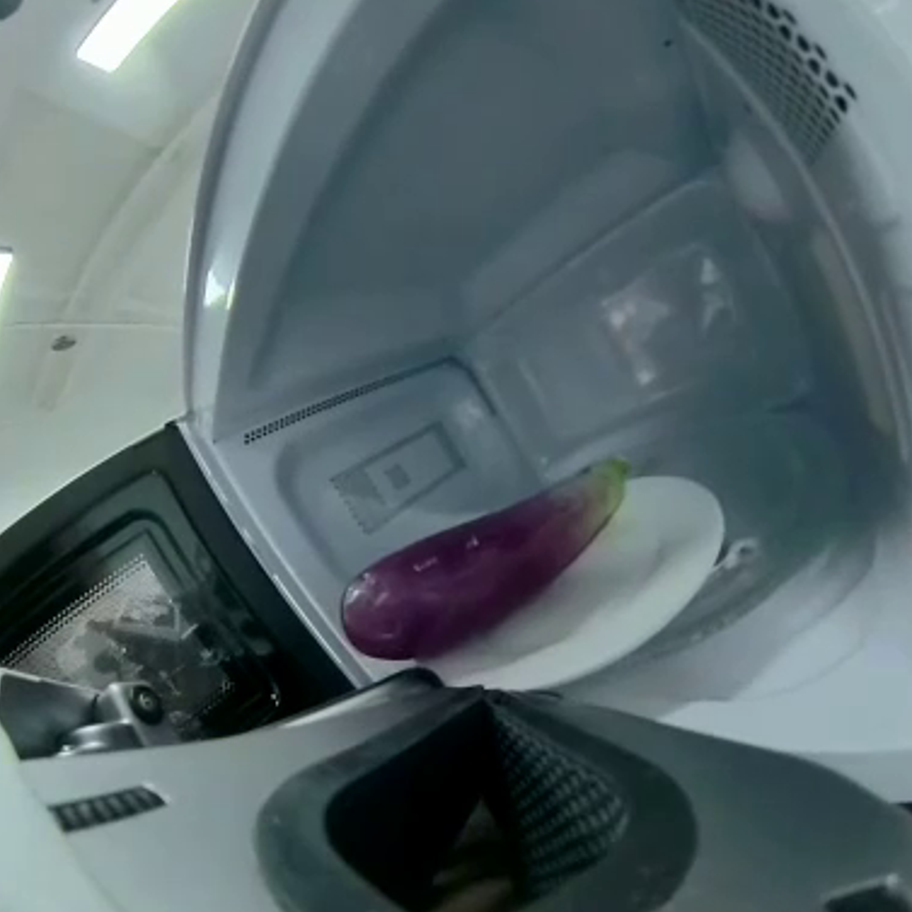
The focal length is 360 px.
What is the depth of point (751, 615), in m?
0.102
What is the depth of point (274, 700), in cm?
20.6
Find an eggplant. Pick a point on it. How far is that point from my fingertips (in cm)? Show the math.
Where the fingertips would meet: at (462, 678), depth ≈ 10.7 cm
Eggplant: at (441, 591), depth ≈ 14.0 cm
Ahead = object depth − fingertip depth = 14.0 − 10.7 = 3.3 cm
Right of the fingertips ≈ -1.0 cm
Down from the fingertips ≈ -2.0 cm
Distance = √(ahead² + right² + down²) = √(3.3² + (-1.0)² + (-2.0)²) = 4.0 cm
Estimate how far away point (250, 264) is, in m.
0.089
